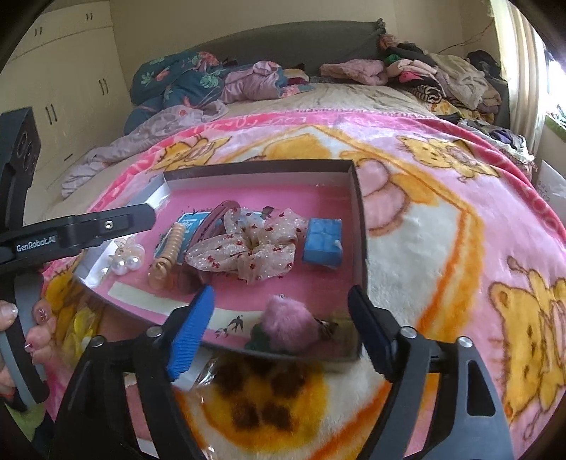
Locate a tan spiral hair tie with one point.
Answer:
(170, 255)

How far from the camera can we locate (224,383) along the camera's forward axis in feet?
0.40

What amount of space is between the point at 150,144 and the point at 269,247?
0.84m

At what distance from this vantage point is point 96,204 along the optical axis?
0.38 metres

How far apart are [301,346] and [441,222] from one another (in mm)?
204

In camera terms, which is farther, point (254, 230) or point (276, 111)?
point (276, 111)

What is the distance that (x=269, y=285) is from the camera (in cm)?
17.8

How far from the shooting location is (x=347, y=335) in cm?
13.7

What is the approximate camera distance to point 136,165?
1.549ft

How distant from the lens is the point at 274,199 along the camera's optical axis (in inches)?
10.60

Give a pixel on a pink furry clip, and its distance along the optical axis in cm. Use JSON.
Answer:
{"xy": [288, 327], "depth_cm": 11.7}

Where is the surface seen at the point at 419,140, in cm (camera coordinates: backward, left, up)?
(-37.8, -30.6, 20.3)

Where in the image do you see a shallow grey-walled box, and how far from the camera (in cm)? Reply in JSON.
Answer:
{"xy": [357, 219], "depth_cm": 18.6}

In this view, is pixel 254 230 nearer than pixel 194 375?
No

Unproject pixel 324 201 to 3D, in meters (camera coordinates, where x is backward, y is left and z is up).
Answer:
(-0.252, -0.051, 0.036)

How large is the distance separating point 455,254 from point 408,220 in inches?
2.59

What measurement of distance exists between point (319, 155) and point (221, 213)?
21.5 centimetres

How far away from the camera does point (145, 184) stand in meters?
0.39

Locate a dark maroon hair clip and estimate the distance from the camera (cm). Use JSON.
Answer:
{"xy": [212, 219], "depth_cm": 20.9}

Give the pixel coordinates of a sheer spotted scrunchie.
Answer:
(248, 251)

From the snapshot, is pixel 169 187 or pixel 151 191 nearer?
pixel 151 191

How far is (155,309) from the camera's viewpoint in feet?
0.56

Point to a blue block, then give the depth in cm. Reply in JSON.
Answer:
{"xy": [323, 241], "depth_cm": 16.9}
